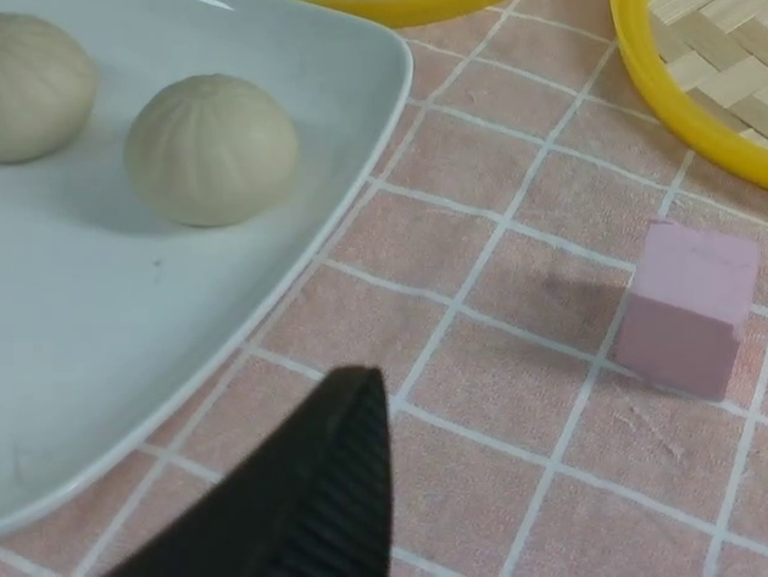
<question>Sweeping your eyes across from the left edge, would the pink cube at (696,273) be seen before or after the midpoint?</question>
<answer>after</answer>
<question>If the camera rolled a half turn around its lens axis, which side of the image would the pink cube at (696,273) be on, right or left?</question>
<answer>left</answer>
